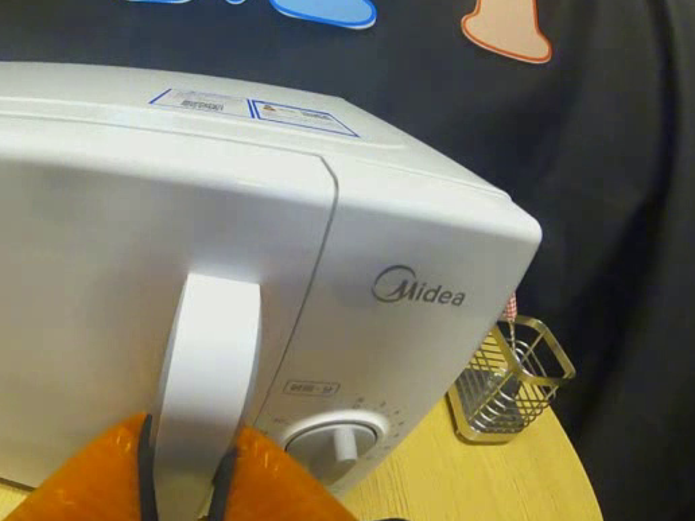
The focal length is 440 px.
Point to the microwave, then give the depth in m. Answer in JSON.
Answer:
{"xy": [65, 260], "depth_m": 0.092}

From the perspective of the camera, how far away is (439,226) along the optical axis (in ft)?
0.37

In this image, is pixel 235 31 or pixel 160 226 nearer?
pixel 160 226

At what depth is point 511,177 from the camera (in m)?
0.65

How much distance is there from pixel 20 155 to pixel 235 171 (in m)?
0.05

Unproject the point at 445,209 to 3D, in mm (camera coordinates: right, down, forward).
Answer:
(26, -14, 112)

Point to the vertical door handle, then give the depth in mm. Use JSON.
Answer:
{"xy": [206, 378], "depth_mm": 92}

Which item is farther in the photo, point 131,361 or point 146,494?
point 131,361

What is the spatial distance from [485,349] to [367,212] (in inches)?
14.16

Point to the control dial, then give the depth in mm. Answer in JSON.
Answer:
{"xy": [337, 439], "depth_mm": 143}

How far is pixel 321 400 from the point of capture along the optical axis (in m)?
0.14

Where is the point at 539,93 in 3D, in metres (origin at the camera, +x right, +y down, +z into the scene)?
(0.322, -0.275, 0.592)

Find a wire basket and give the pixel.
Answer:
(505, 376)

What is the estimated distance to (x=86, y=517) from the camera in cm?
6.7

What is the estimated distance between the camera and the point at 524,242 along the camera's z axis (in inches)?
4.82

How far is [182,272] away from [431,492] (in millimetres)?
309

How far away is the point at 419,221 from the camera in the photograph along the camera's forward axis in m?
0.11

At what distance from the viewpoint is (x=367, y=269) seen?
113 millimetres

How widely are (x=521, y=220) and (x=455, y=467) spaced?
298mm

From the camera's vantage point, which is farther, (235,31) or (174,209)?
(235,31)

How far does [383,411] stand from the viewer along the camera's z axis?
0.15 m
